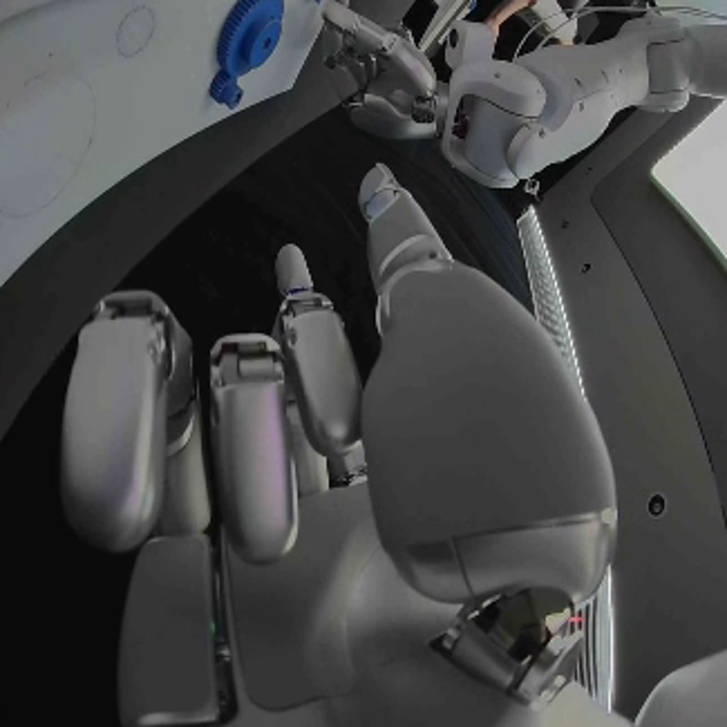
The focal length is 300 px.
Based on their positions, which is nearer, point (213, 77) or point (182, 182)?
point (213, 77)

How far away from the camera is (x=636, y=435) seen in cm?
126.3

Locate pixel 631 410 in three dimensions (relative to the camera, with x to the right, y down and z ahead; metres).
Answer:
(1.522, 0.275, 1.323)

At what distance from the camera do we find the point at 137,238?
22.5 centimetres

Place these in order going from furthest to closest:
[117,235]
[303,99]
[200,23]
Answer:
[303,99], [117,235], [200,23]

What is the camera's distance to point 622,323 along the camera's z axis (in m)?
1.521

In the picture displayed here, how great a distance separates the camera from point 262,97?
257 millimetres

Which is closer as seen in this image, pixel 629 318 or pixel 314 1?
pixel 314 1

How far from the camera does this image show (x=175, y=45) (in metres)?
0.112

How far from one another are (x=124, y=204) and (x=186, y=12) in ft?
0.430

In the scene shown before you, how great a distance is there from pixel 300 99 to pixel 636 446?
1948 millimetres

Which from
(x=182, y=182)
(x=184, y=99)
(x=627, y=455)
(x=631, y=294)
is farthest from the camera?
(x=631, y=294)

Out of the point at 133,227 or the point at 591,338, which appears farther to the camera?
the point at 591,338

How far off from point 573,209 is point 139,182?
3016 millimetres

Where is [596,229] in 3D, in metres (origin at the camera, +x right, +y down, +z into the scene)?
(1.903, -0.815, 1.908)

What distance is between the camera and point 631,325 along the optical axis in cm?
146.5

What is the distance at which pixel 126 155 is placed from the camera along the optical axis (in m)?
0.137

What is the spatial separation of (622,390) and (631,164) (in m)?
1.741

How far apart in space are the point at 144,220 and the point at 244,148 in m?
0.170

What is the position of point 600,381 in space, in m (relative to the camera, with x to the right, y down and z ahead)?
(1.468, 0.139, 1.542)

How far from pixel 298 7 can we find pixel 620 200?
2.805 m

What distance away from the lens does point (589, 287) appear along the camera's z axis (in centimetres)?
181.7

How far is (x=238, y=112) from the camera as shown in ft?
0.831
